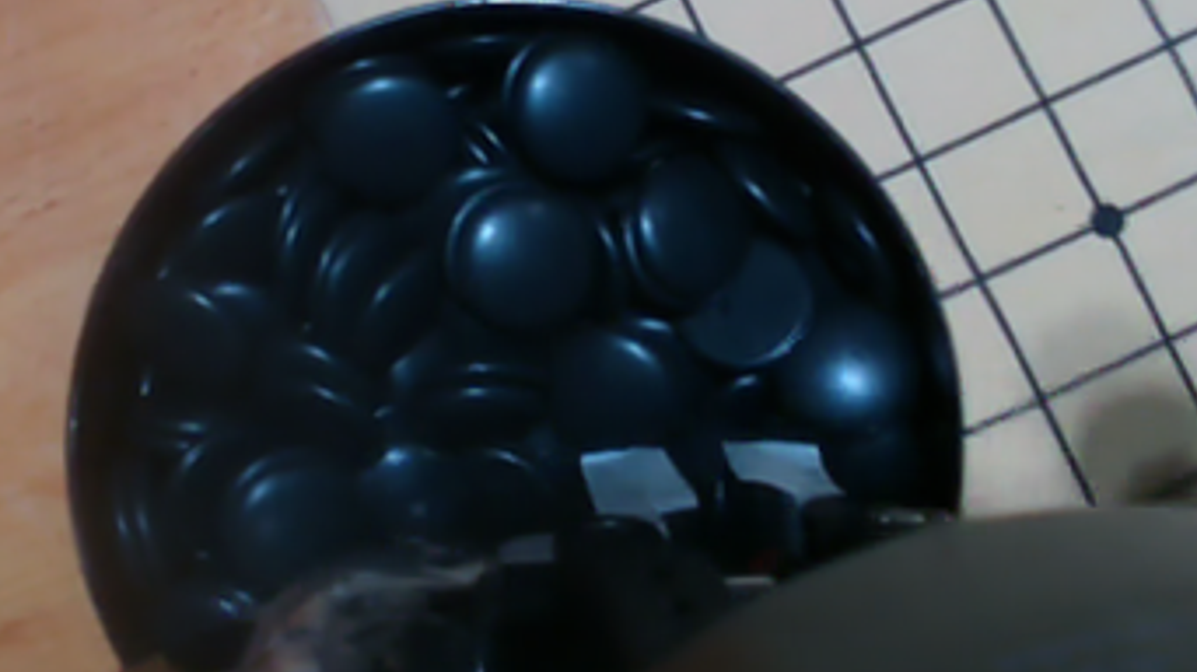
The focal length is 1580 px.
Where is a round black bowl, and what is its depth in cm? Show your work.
Location: (512, 250)
Endpoints: (74, 384), (902, 228)
Apparent span = √((902 - 74)² + (384 - 228)²) = 843 px
Actual span ≈ 12.3 cm
Distance from the camera = focal length · actual span / apparent span = 1580 · 12.3 / 843 = 23.1 cm
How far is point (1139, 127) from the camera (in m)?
0.28
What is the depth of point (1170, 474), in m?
0.27
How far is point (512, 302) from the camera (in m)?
0.23
